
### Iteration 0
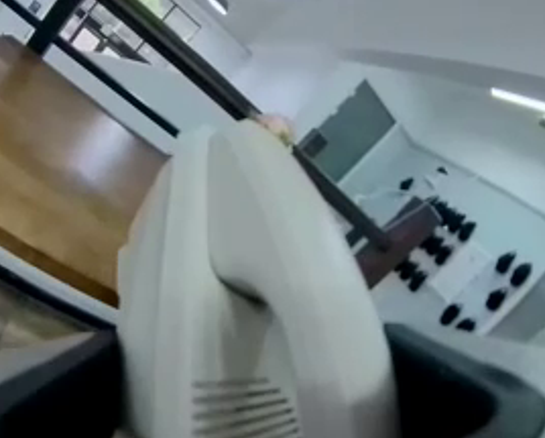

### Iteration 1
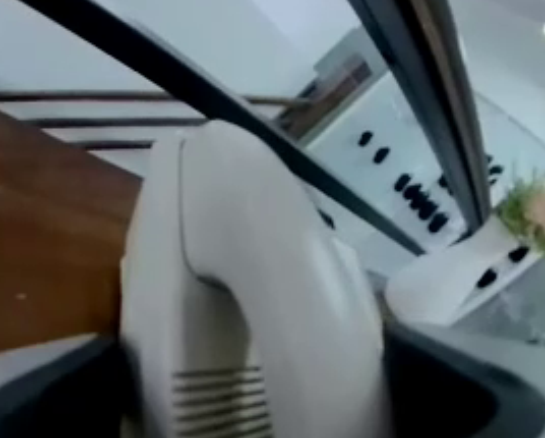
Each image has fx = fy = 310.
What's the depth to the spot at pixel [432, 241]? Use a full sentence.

The distance from the camera to the spot at pixel [432, 241] is 3.92m.

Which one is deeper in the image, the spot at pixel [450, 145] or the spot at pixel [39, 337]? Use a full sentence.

Given the spot at pixel [39, 337] and the spot at pixel [450, 145], the farther one from the lens is the spot at pixel [450, 145].

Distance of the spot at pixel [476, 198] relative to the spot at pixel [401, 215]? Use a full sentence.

Going straight from the spot at pixel [401, 215] to the spot at pixel [476, 198] covers 3.67m.

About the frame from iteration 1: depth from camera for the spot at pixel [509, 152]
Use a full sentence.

The spot at pixel [509, 152] is at a depth of 3.49m.

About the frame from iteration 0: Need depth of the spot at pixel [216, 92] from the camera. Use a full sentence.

Judging by eye, the spot at pixel [216, 92] is 1.09m from the camera.

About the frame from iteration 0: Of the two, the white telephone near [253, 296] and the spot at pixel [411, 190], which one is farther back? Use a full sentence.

When the white telephone near [253, 296] and the spot at pixel [411, 190] are compared by camera distance, the farther is the spot at pixel [411, 190].

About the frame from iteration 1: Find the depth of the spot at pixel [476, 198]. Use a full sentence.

Along the camera's viewing axis, the spot at pixel [476, 198] is 0.79m out.

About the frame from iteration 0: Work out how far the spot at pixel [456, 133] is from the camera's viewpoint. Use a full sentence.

The camera is separated from the spot at pixel [456, 133] by 4.49m.

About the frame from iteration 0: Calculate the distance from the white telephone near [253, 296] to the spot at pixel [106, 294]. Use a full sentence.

The estimated distance from the spot at pixel [106, 294] to the white telephone near [253, 296] is 0.43m.

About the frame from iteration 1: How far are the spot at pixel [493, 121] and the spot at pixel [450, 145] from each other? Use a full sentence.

Going straight from the spot at pixel [493, 121] to the spot at pixel [450, 145] covers 4.31m.

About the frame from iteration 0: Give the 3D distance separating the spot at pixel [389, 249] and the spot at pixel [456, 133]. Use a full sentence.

A straight line from the spot at pixel [389, 249] to the spot at pixel [456, 133] would be 3.76m long.

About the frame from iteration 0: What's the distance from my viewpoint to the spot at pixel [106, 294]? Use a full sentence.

The distance between the lens and the spot at pixel [106, 294] is 0.43m.

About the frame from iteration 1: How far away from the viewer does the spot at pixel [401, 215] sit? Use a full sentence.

The depth of the spot at pixel [401, 215] is 4.24m.

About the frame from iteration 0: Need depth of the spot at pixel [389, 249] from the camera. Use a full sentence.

The camera sees the spot at pixel [389, 249] at a depth of 1.88m.

